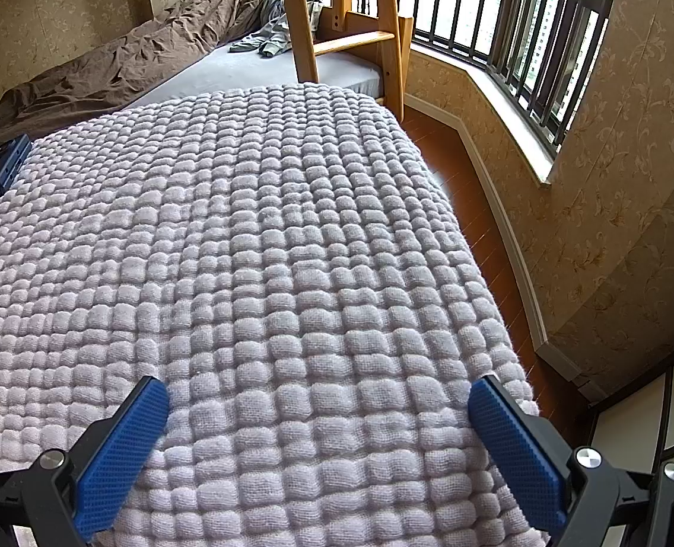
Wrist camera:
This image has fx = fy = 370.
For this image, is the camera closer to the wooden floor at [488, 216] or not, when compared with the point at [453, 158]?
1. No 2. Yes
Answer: 2
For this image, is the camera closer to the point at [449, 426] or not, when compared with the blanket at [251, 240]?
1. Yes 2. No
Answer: 1
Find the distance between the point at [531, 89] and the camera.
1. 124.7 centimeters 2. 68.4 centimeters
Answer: 1
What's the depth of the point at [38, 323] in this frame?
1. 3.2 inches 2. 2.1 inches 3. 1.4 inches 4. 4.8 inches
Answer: 4
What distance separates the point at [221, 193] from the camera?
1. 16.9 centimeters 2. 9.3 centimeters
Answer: 1
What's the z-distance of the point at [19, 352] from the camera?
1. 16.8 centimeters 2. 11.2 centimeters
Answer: 2
